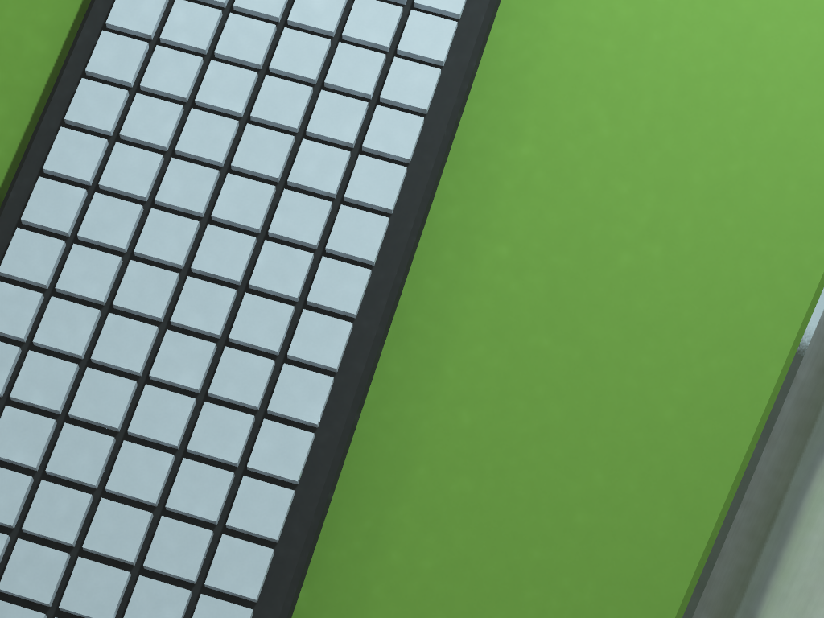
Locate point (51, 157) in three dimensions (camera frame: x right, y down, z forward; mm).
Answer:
(-116, -49, 637)

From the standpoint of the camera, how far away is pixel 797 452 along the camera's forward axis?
32.91 inches

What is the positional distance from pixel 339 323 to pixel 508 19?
0.439 feet

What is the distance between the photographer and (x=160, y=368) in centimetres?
60.8

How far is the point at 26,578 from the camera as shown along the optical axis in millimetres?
580

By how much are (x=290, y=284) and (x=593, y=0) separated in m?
0.154

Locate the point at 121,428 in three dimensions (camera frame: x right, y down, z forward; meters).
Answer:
(-0.088, 0.036, 0.603)

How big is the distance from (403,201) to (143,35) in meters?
0.105

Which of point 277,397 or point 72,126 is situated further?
point 72,126

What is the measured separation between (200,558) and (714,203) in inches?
8.07

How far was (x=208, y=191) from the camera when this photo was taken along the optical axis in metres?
0.633

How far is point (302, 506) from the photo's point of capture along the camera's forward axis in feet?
1.946

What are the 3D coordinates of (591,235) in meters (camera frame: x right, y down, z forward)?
(0.058, -0.024, 0.646)

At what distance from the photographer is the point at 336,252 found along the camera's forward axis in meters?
0.625

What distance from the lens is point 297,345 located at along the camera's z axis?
0.611 m

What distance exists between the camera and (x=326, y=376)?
1.992ft

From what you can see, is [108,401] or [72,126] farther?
[72,126]

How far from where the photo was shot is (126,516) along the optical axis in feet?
1.930

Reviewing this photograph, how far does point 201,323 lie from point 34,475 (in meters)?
0.069

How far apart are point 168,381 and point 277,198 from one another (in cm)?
7.1
